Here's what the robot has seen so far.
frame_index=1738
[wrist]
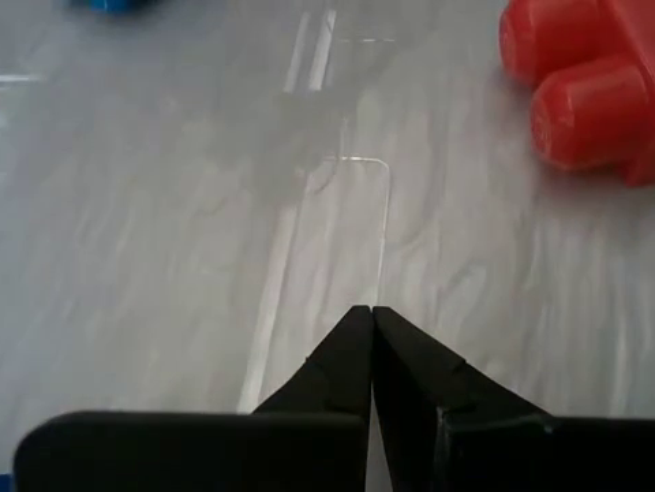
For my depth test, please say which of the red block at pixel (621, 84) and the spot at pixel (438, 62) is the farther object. spot at pixel (438, 62)
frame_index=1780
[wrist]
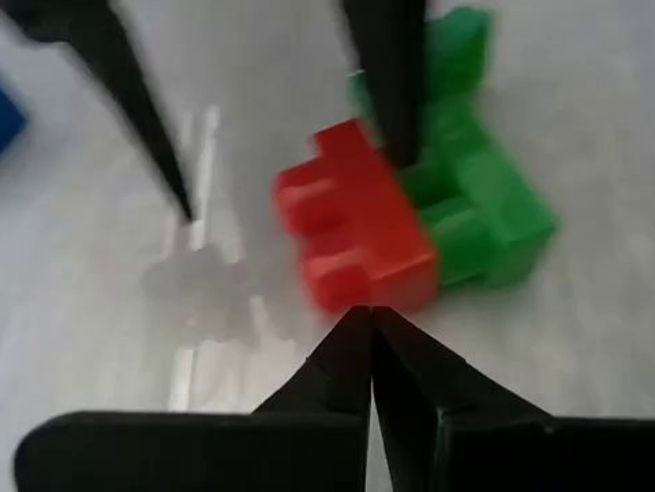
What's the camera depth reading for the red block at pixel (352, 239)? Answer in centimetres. 13.4
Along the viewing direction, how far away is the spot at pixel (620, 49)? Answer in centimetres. 22.5
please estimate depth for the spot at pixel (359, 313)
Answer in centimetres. 9.9
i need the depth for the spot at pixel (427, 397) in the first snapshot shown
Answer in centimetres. 6.2
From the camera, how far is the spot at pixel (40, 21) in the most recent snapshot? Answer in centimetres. 11.7
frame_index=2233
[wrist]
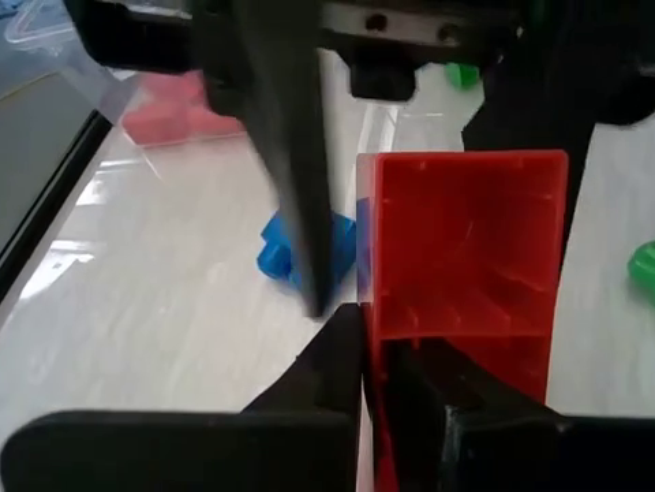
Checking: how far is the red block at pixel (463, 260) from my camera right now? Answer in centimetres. 9.4
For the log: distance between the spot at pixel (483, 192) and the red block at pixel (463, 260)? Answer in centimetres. 1.5
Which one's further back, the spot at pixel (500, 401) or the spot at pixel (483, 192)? spot at pixel (483, 192)
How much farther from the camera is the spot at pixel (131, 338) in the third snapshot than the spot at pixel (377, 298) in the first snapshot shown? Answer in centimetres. 22.5
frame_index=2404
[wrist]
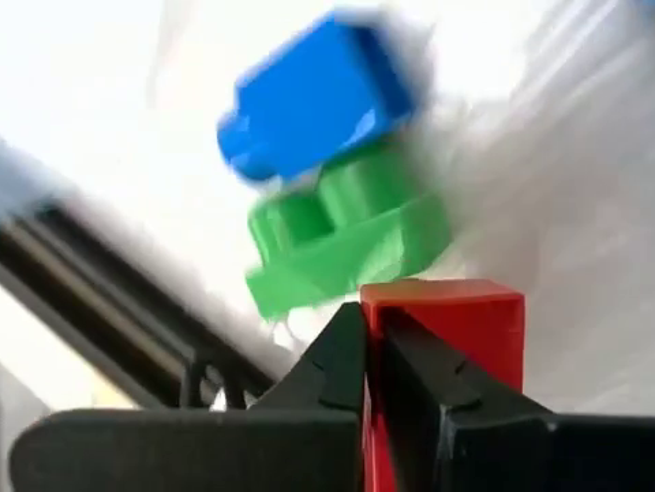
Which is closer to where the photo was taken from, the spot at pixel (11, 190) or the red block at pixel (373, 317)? red block at pixel (373, 317)
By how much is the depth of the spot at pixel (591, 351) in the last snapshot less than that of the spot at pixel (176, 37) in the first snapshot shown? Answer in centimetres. 3.5
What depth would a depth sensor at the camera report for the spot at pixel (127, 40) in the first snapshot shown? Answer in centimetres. 18.2
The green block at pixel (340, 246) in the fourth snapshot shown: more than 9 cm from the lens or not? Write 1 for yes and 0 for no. 1
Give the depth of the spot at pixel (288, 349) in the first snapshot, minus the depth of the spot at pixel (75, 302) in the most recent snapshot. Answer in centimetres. -10.5
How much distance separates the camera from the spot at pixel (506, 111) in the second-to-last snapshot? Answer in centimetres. 12.4
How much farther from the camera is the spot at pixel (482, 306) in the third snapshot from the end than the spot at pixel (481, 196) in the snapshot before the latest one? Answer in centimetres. 6.0
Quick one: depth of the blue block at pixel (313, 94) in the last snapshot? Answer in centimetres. 11.8
